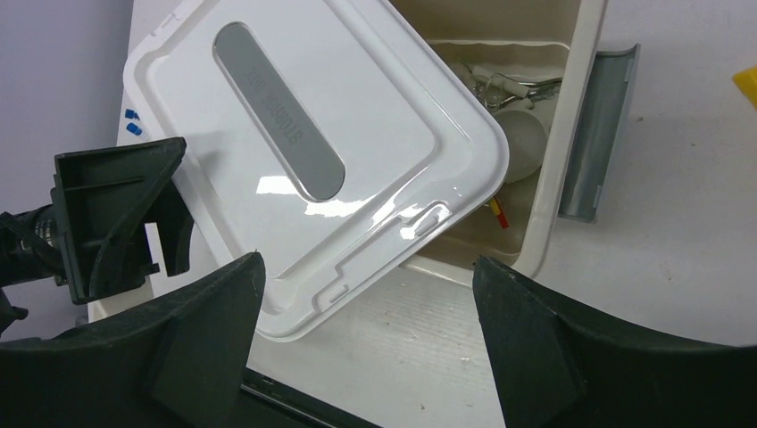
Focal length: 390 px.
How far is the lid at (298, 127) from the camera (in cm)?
28.2
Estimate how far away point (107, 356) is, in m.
0.06
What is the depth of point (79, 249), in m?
0.26
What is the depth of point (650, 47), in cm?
32.0
